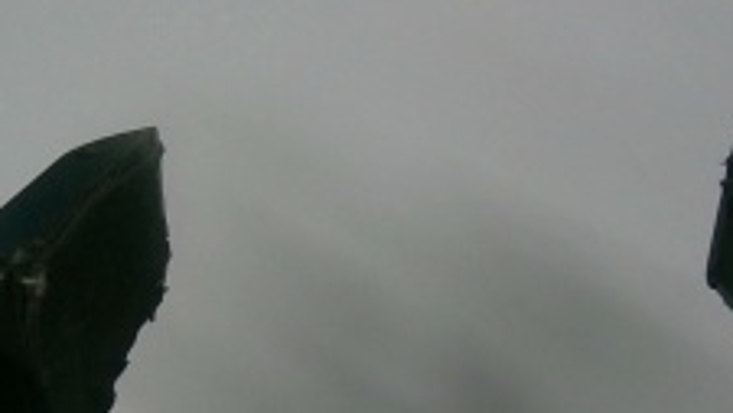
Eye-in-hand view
- From the camera's point of view, is the point at column 568, row 252 or the point at column 412, row 76 farther away?
(A) the point at column 412, row 76
(B) the point at column 568, row 252
- (A)
- Looking at this photo, what's the depth of the point at column 408, row 281?
(A) 0.113 m
(B) 0.204 m
(C) 0.369 m
(D) 0.666 m
- (B)
- What is the distance between the camera and the point at column 311, row 271?
(A) 0.101 m
(B) 0.206 m
- (B)
- Measure the straight-line distance from the point at column 552, row 365 to the point at column 412, row 76.
(A) 0.105 m
(B) 0.630 m
(C) 0.190 m
(D) 0.346 m
- (A)
